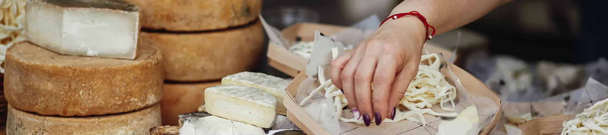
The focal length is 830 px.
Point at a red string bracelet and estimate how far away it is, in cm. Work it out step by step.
Position in the image: (416, 15)
Edge pixels: (391, 15), (434, 28)
Apparent size = √((434 − 391)² + (28 − 15)²) = 45 px
Physical size ≈ 4.9 cm
Distance = focal length × physical size ÷ apparent size = 830 × 4.9 ÷ 45 = 90.4 cm
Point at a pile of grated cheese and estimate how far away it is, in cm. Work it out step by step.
Position in the image: (413, 96)
Edge pixels: (300, 103), (455, 92)
Apparent size = √((455 − 300)² + (103 − 92)²) = 155 px
Physical size ≈ 17.7 cm
Distance = focal length × physical size ÷ apparent size = 830 × 17.7 ÷ 155 = 94.8 cm
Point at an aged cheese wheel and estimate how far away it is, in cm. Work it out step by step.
Position in the image: (81, 82)
Edge pixels: (4, 79), (161, 83)
Apparent size = √((161 − 4)² + (83 − 79)²) = 157 px
Physical size ≈ 18.6 cm
Distance = focal length × physical size ÷ apparent size = 830 × 18.6 ÷ 157 = 98.3 cm
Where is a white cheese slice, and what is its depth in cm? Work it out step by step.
Position in the image: (242, 104)
Edge pixels: (205, 96), (276, 112)
Apparent size = √((276 − 205)² + (112 − 96)²) = 73 px
Physical size ≈ 8.3 cm
Distance = focal length × physical size ÷ apparent size = 830 × 8.3 ÷ 73 = 94.4 cm
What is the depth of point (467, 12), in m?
1.021
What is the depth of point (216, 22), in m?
1.127
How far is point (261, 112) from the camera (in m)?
0.934
